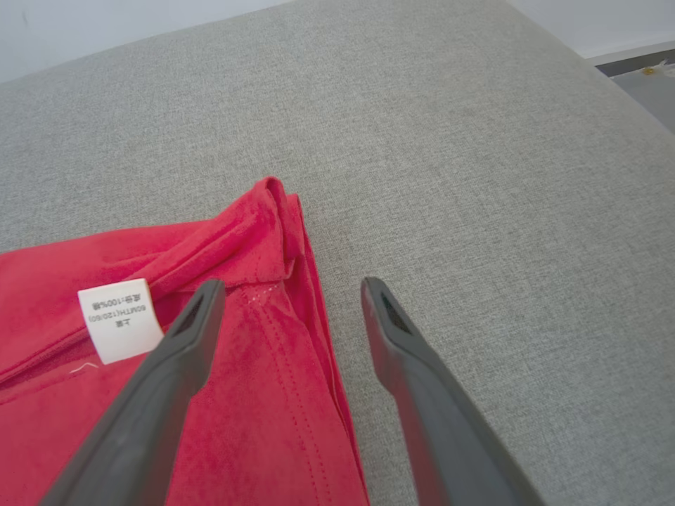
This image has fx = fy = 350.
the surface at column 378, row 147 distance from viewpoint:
21.3 centimetres
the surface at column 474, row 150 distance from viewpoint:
21.3 centimetres
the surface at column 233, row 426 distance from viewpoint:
13.1 centimetres
